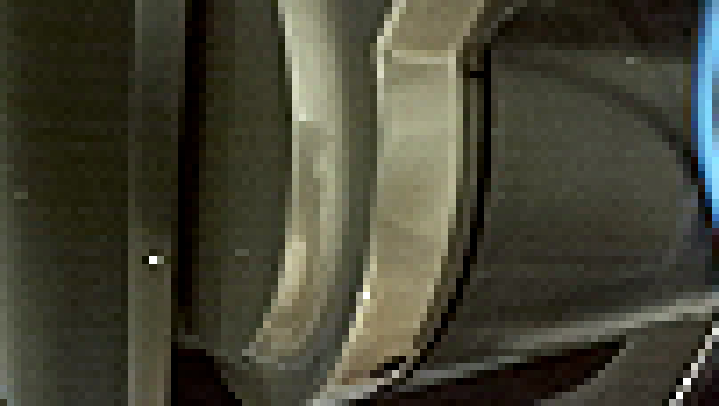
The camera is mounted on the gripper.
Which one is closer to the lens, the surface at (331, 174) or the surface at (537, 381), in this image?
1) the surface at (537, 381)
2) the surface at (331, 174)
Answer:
2
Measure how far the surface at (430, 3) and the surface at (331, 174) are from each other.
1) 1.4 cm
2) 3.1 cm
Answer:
2
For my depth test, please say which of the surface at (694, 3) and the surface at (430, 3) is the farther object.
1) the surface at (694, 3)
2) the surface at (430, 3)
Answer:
1
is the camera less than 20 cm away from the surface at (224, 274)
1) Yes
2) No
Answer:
1
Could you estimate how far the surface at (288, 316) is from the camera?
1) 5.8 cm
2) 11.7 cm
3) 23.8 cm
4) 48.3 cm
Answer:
2
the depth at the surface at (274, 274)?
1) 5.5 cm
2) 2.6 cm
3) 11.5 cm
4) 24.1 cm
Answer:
3
